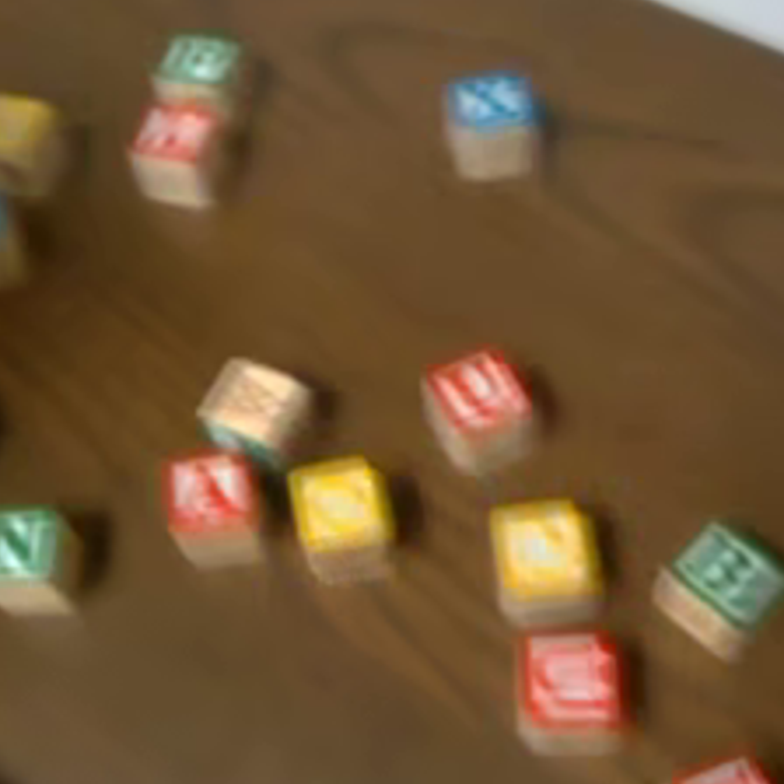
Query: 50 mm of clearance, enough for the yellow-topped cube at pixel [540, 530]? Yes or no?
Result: Yes
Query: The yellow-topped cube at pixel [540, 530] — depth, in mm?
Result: 399
